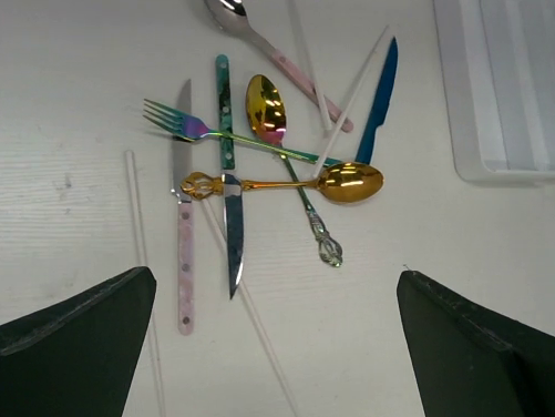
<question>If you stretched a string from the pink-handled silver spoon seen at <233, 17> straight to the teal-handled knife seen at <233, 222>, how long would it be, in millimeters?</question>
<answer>That's roughly 199 millimeters.</answer>
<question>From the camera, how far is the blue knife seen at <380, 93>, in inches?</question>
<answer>Maybe 20 inches.</answer>
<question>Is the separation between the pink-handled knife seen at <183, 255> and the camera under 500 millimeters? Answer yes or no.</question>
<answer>yes</answer>
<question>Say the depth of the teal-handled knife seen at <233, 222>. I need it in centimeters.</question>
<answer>It's roughly 40 centimeters from the lens.</answer>
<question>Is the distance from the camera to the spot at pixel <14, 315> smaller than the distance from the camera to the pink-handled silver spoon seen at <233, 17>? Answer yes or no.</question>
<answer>yes</answer>
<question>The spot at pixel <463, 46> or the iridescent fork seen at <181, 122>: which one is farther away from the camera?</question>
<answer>The spot at pixel <463, 46> sits farther back.</answer>
